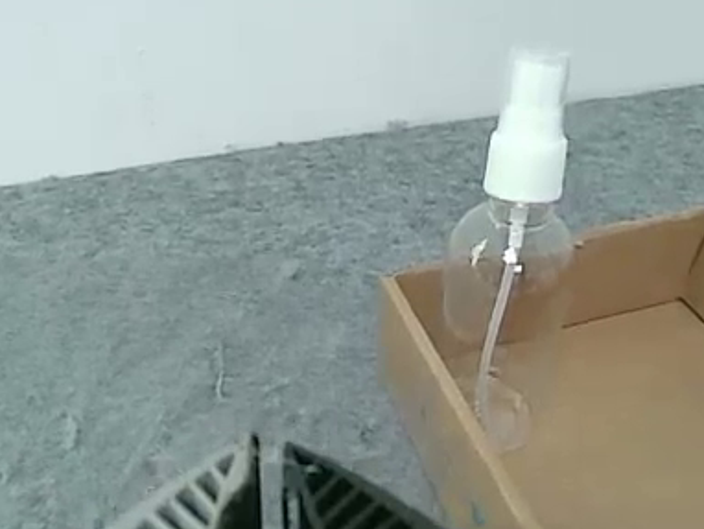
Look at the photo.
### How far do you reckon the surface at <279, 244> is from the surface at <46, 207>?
~14.0 cm

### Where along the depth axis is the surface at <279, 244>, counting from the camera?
~49.8 cm

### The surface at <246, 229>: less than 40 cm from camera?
No

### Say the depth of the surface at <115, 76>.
~52.0 cm

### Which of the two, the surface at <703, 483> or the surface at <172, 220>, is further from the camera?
The surface at <172, 220>

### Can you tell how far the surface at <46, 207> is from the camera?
~50.0 cm

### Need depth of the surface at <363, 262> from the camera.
~49.0 cm

